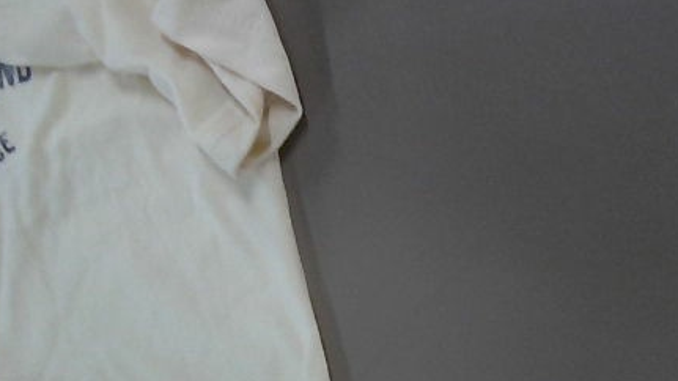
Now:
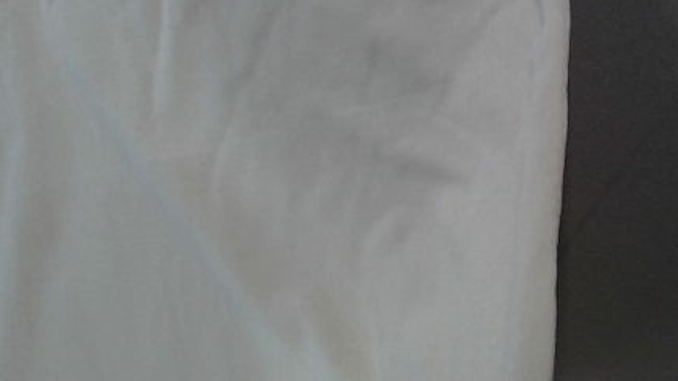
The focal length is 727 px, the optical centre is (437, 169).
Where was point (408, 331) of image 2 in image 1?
out of view
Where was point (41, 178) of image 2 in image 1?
out of view
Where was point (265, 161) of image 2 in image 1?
out of view
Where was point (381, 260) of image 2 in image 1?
out of view
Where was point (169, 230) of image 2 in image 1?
out of view
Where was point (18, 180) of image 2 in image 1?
out of view
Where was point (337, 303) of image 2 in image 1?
out of view
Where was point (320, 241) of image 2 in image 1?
out of view
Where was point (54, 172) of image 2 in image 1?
out of view
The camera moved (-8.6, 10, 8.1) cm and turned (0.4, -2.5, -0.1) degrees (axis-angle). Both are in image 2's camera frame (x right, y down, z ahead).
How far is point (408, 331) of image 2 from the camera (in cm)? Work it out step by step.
Match in image 1: out of view, so can't triangulate
Depth ≈ 23.5 cm
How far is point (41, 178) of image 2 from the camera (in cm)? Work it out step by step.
Match in image 1: out of view, so can't triangulate
Depth ≈ 27.4 cm
